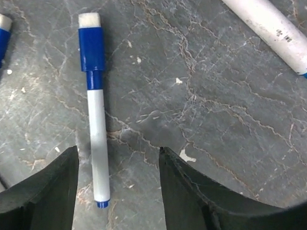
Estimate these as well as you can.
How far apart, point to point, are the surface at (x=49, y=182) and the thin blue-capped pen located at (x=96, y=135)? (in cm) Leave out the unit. 6.5
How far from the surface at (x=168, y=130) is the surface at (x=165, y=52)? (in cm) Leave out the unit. 4.6
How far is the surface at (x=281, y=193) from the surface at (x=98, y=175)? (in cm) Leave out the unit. 11.4
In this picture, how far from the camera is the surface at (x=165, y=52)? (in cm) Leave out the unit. 16.0
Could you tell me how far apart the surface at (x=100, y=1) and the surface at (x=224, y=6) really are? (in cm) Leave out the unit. 7.1
